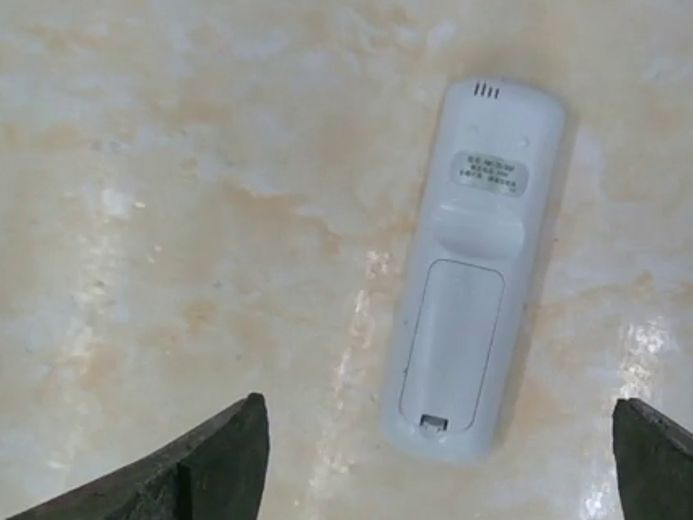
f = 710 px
Looking at this photo, would you say the spot at (659, 333) is nearer to the camera than the spot at (118, 341)? Reply YES or NO. Answer: YES.
Looking at this photo, would you say the spot at (233, 183) is nearer to the camera than the spot at (498, 171)? Reply YES or NO. Answer: NO.
Looking at this photo, would you say the spot at (82, 212) is nearer to the camera than the spot at (684, 5)? Reply YES or NO. Answer: NO.
How far does the spot at (387, 186) sit from the spot at (659, 333)? No need to be exact. Tell me briefly. Answer: About 0.12 meters.
